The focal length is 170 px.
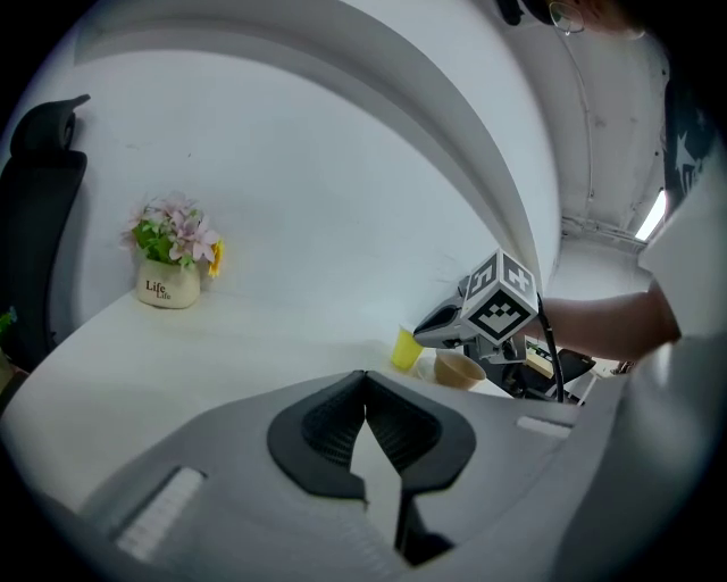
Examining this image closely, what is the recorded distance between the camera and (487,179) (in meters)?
0.59

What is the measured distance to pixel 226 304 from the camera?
1.011ft

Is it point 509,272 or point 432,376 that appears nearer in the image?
point 509,272

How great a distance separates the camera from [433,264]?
64.4 centimetres

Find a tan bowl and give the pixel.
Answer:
[459, 370]

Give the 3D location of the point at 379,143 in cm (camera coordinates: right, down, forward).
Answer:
(4.6, -40.2, 39.0)

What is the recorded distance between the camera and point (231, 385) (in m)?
0.15

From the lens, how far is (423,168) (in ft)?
1.57

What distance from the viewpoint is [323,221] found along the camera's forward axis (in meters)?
0.40

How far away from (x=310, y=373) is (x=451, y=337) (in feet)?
0.69

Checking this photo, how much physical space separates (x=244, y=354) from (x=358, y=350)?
21.1 cm

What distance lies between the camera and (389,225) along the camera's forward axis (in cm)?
49.4

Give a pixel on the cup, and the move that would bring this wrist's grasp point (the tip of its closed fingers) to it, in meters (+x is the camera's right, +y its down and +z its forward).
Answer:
(406, 350), offset (0.073, 0.065, 0.202)

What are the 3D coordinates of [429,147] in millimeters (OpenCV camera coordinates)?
(224, -480, 460)

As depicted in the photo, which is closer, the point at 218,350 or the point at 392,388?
the point at 392,388

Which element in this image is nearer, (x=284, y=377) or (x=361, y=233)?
(x=284, y=377)

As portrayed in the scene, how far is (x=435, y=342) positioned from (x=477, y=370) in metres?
0.16

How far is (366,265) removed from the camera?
50.3 centimetres

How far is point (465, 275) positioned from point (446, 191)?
0.43m
